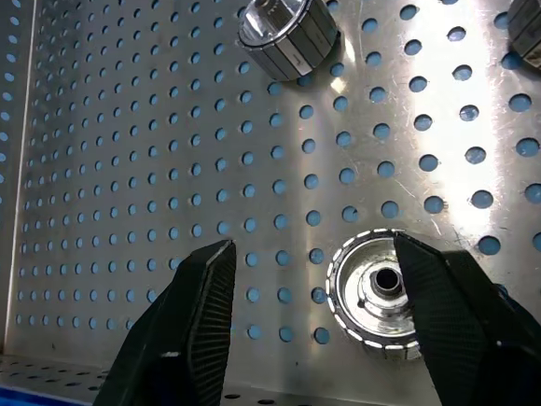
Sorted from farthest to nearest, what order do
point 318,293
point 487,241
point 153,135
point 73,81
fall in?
point 73,81, point 153,135, point 318,293, point 487,241

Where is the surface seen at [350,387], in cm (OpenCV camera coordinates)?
(3.4, 7.8, 15.4)

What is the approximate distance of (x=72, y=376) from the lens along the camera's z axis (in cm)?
22.5

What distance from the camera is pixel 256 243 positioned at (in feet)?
0.62

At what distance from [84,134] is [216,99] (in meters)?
0.12

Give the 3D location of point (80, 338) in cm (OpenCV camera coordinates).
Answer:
(-12.8, 9.2, 25.1)

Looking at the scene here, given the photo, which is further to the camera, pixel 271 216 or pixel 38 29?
pixel 38 29

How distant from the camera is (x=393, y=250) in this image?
5.53 inches

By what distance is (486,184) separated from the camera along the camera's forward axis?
0.458 feet

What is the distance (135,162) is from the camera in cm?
24.4

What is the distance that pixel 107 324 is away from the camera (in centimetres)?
24.0

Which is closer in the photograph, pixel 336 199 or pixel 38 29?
pixel 336 199

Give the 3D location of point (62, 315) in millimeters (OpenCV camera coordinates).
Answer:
(-148, 80, 264)

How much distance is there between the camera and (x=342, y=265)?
0.15 m

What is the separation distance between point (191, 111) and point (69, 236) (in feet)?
0.44

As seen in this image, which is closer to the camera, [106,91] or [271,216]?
[271,216]

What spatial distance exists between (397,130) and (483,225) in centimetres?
5.3

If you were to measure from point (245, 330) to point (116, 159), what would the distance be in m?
0.15

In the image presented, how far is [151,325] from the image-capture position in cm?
6.9

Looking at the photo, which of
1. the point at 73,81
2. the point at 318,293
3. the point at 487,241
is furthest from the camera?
the point at 73,81

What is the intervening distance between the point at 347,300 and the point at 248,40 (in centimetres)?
12.4

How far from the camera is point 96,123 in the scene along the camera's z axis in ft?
0.89

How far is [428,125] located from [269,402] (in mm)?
141
